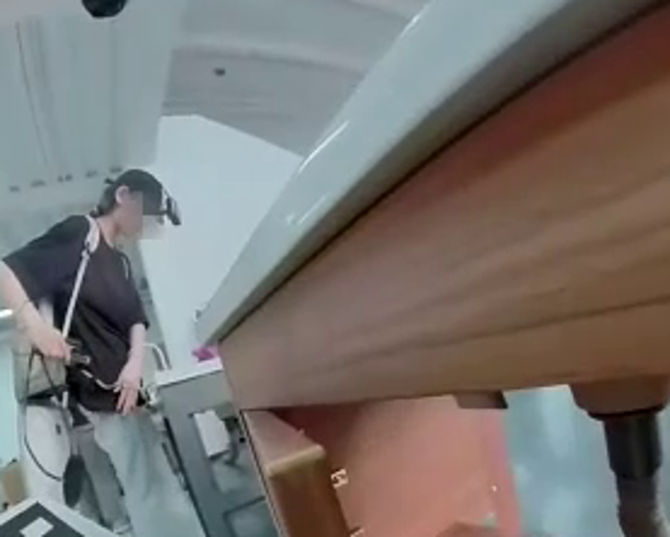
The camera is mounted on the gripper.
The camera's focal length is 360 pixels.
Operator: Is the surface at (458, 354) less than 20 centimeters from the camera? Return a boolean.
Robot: True
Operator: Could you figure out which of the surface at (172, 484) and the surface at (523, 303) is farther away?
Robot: The surface at (172, 484)
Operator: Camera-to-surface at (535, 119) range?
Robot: 8.6 centimeters
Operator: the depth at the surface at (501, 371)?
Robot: 10.0 centimeters
